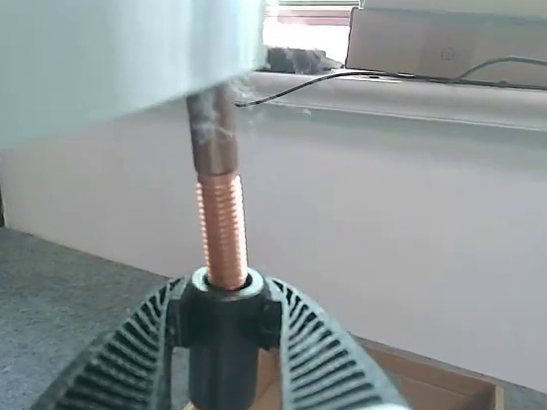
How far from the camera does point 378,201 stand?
16.83 inches

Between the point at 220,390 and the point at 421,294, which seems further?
the point at 421,294

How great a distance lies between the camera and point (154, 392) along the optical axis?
84 mm

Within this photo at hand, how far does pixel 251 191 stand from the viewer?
488 millimetres

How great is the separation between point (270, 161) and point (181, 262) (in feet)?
0.62

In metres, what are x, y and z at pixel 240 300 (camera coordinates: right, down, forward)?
(-0.008, 0.023, 0.110)

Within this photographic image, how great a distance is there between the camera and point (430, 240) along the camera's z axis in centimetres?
41.7

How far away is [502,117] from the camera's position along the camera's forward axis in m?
0.29

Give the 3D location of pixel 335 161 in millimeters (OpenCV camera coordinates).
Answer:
(60, -42, 435)

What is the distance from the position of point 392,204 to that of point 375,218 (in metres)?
0.02

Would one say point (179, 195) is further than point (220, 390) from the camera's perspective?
Yes

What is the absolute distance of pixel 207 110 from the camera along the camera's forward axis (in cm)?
9.7

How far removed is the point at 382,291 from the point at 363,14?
26.8cm

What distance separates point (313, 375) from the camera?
89 millimetres

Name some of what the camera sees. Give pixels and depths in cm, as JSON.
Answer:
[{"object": "black sleeve", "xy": [219, 354], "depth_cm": 11.3}]

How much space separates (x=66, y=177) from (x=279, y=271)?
333 mm

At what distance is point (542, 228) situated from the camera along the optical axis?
373 mm

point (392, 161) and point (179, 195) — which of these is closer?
point (392, 161)
